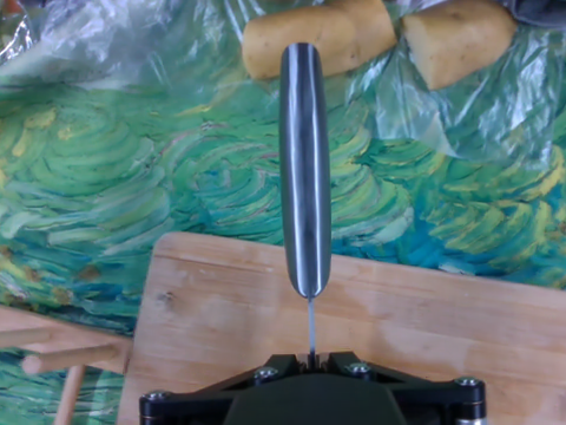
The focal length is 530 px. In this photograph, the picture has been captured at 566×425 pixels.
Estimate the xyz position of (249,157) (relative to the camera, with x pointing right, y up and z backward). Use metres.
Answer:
(-0.023, 0.037, -0.365)

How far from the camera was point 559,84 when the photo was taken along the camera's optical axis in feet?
1.184

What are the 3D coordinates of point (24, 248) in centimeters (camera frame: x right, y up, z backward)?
(-17.0, -2.4, -36.4)

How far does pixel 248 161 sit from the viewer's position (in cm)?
36.5

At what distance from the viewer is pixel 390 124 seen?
362 mm

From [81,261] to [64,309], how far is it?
0.107 feet

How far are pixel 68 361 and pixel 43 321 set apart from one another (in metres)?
0.080

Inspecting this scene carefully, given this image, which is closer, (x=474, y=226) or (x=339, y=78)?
(x=474, y=226)

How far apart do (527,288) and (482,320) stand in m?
0.035

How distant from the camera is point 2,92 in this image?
35.4 cm

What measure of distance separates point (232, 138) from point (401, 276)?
0.147 meters

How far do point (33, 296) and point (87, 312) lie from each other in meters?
0.038

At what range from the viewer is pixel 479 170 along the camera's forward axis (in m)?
0.354

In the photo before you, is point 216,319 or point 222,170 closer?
point 216,319

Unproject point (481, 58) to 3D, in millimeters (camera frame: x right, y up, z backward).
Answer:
(135, 105, -358)

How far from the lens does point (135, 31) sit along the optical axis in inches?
14.24

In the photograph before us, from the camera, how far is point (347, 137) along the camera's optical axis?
0.364 metres

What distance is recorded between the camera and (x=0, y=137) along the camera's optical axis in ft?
1.224

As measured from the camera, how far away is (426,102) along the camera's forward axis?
0.362 meters

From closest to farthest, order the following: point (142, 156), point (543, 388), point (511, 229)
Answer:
point (543, 388), point (511, 229), point (142, 156)

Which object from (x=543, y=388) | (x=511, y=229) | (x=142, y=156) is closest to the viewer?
(x=543, y=388)

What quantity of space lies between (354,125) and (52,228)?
213 millimetres
